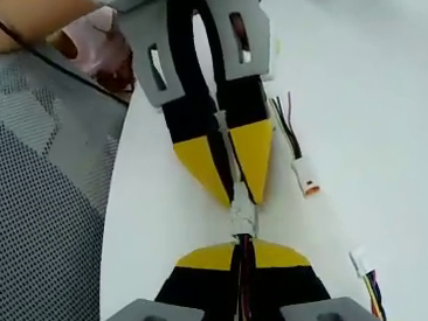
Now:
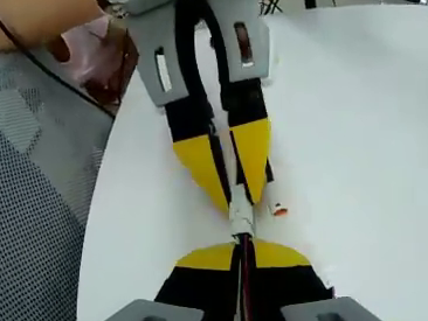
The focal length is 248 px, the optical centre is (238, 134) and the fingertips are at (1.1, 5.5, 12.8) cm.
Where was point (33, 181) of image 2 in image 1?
[49, 178]
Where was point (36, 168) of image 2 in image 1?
[52, 165]
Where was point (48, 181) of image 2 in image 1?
[65, 176]
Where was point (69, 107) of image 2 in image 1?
[81, 101]
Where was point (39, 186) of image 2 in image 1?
[56, 182]
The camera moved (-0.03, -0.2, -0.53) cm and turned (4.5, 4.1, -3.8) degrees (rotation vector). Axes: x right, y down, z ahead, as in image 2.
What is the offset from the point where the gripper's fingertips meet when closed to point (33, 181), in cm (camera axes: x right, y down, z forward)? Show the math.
In image 1: (49, 178)
Lens distortion: too large to triangulate
Estimated depth ≈ 18.1 cm
Right of the camera ≈ -20.5 cm
Down from the camera ≈ 4.7 cm
Offset = (right, down, depth) - fingertips = (-20.5, 4.7, 18.1) - (1.1, 5.5, 12.8) = (-21.6, -0.8, 5.3) cm
Would closing now pinch that exact spot? no
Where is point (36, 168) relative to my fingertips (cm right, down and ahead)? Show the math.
In image 1: (52, 165)
Lens distortion: too large to triangulate
Estimated depth ≈ 19.0 cm
Right of the camera ≈ -20.7 cm
Down from the camera ≈ 3.5 cm
Offset = (right, down, depth) - fingertips = (-20.7, 3.5, 19.0) - (1.1, 5.5, 12.8) = (-21.8, -2.0, 6.2) cm
Would closing now pinch that exact spot? no
